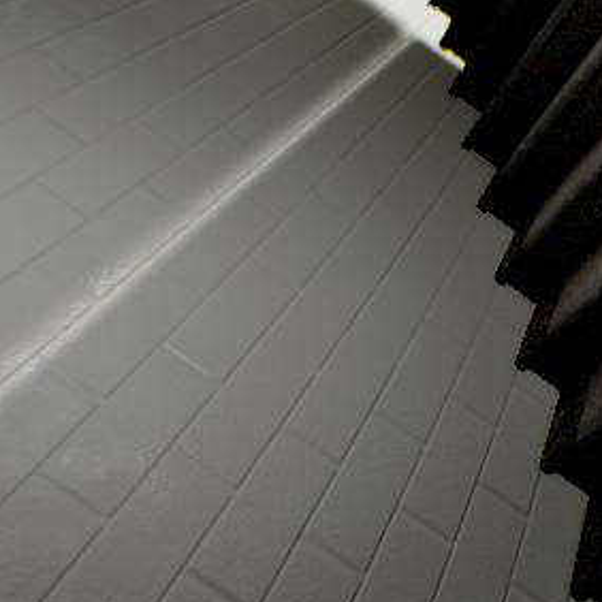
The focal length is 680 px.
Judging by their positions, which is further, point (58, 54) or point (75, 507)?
point (58, 54)

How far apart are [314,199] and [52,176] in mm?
732

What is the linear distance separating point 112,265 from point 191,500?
2.02ft

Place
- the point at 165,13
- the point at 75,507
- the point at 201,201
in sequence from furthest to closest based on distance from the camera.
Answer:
the point at 165,13
the point at 201,201
the point at 75,507

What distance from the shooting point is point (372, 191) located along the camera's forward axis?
2289 mm

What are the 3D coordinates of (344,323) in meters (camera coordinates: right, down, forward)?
(0.13, 0.07, 1.88)

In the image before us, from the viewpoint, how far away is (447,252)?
2.24 metres

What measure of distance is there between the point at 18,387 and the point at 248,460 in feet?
1.59

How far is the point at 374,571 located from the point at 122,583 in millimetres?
523

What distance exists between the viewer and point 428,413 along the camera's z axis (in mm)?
1784

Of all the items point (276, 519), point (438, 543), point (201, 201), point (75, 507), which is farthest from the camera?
point (201, 201)

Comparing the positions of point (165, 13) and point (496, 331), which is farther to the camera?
point (165, 13)

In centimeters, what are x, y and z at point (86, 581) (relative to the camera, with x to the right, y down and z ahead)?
(-38, 51, 125)

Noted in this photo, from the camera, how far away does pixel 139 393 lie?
153cm

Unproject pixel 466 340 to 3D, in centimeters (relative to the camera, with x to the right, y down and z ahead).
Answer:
(51, 12, 201)

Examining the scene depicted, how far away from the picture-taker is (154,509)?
4.52 feet

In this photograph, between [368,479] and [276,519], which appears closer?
[276,519]

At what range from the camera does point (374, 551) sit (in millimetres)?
1479

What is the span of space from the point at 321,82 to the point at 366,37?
494mm

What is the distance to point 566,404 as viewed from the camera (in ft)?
6.26

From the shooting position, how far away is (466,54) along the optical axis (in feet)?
10.2

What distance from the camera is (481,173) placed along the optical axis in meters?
2.62

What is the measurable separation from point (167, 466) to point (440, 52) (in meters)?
2.39
